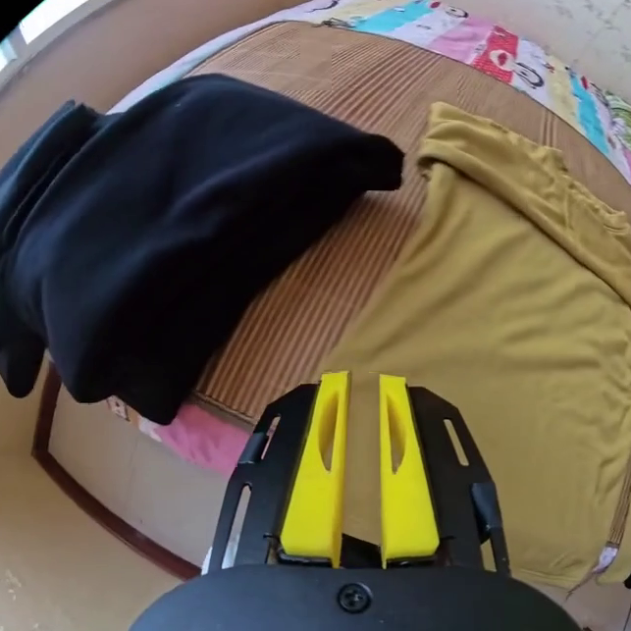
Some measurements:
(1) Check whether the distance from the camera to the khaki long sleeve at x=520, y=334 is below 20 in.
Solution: Yes
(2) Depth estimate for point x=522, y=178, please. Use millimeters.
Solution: Approx. 339 mm
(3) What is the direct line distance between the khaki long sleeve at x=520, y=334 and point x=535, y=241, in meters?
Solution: Approx. 0.149 m
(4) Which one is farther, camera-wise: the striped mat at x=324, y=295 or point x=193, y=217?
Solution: The striped mat at x=324, y=295
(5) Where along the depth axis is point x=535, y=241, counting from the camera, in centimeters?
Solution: Approx. 30.0 cm
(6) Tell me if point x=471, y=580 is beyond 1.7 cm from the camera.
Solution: Yes
